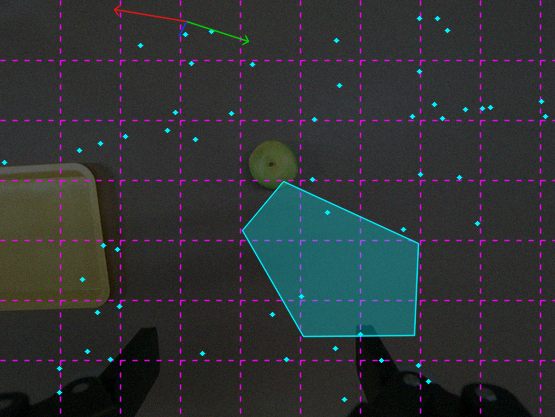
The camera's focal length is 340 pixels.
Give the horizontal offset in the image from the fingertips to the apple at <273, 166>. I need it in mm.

right by 5 mm

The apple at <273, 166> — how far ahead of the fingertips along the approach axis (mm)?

364 mm

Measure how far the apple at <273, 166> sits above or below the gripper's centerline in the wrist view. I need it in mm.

up by 85 mm

